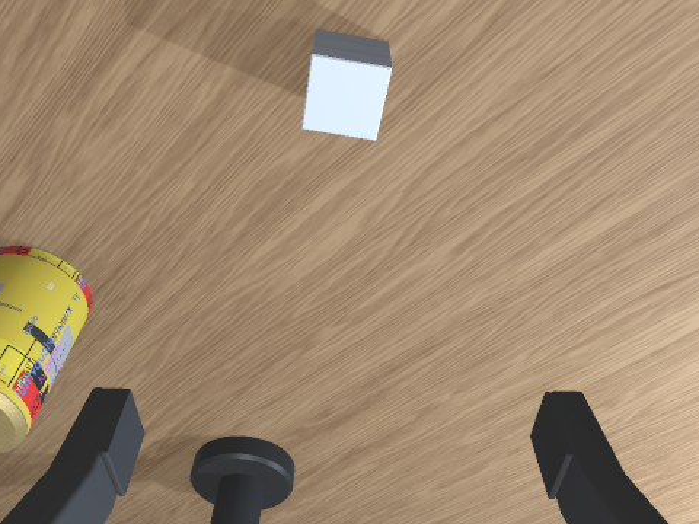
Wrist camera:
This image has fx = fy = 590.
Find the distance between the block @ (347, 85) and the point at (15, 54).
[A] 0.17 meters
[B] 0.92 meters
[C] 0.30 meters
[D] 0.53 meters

A

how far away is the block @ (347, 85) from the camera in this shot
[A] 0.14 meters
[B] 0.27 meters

B

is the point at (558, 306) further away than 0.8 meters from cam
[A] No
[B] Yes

A

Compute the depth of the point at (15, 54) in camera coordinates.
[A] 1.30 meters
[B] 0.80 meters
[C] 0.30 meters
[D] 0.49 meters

C

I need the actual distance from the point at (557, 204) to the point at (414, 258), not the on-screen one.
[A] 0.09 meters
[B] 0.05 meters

A

